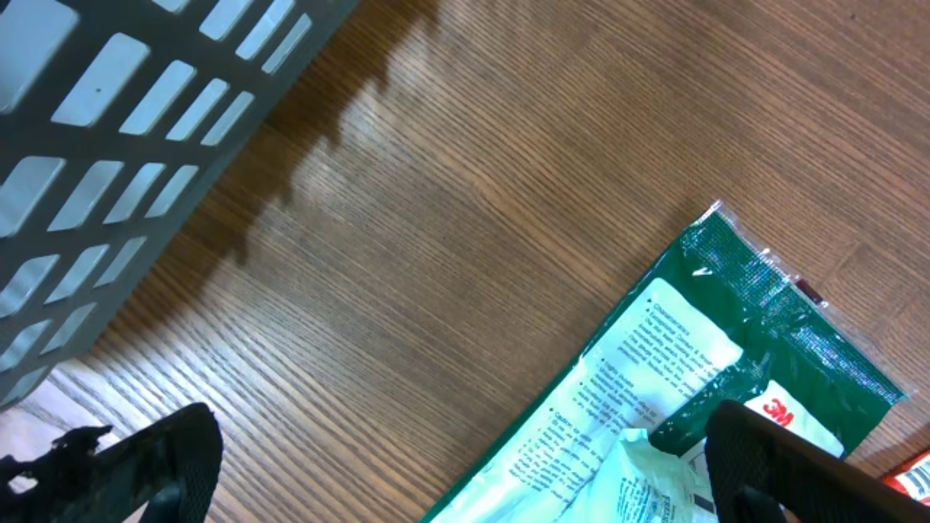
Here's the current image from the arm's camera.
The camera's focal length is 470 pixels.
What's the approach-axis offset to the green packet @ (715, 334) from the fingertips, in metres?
0.113 metres
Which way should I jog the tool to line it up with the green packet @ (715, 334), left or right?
right
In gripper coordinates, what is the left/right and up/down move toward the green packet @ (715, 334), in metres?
right 0.117 metres, then down 0.056 metres
